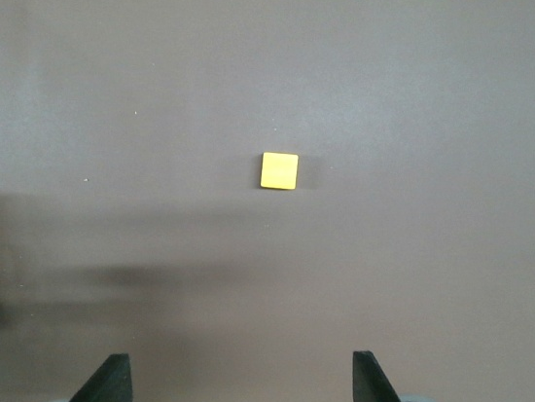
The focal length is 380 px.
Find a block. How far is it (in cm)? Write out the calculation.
Location: (278, 175)
Endpoints: (278, 188), (281, 153)
Span in the image = √((281 - 278)² + (188 - 153)²) = 35 px
Real span ≈ 5.0 cm
Depth = focal length · real span / span in the image = 380 · 5.0 / 35 = 54.3 cm
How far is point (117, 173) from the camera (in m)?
0.594
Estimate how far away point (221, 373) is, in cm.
64.5
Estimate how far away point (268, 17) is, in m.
0.550
